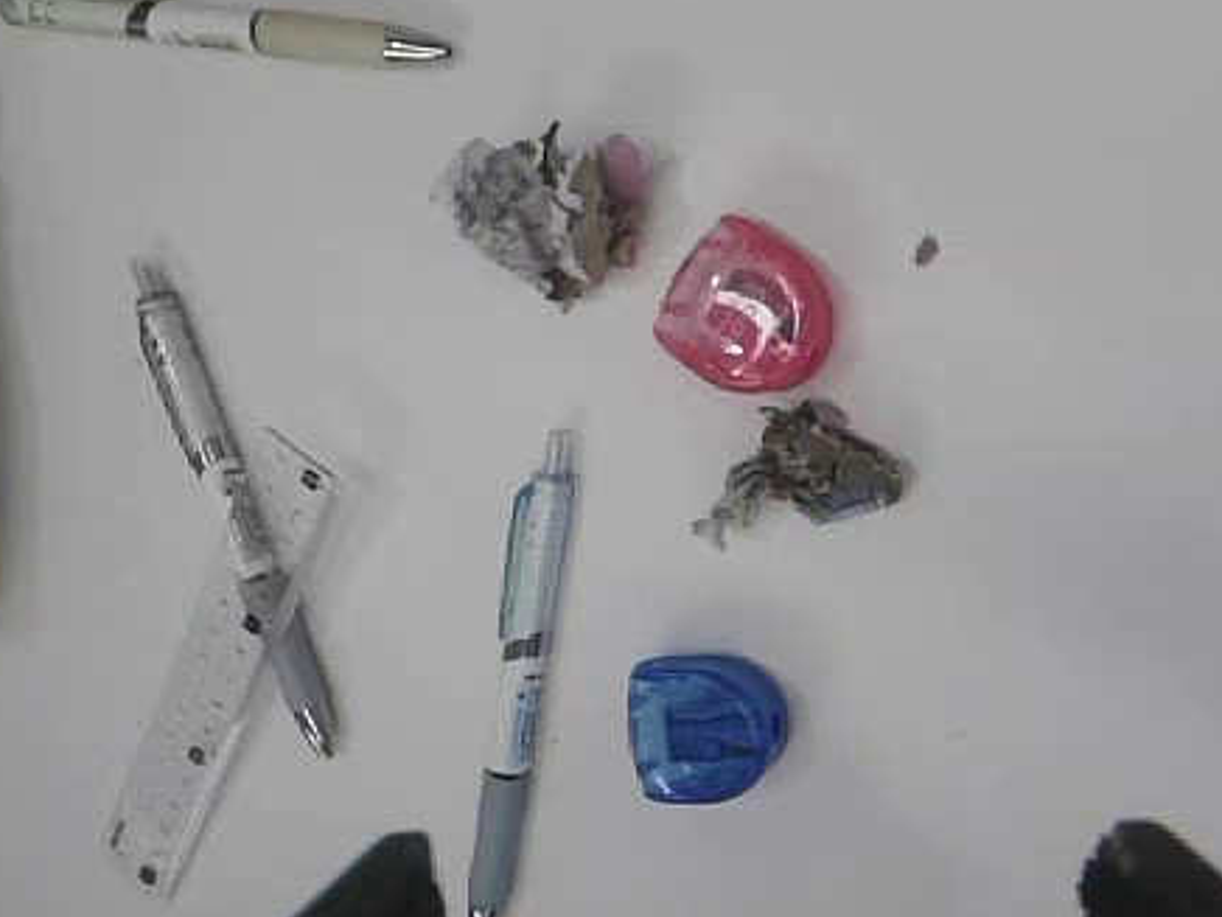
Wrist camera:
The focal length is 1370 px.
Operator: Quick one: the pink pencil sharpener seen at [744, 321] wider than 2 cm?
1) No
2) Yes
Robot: 2
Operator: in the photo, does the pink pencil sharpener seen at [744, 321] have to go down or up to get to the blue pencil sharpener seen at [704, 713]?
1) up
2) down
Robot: 2
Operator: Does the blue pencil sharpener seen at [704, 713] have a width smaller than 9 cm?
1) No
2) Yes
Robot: 2
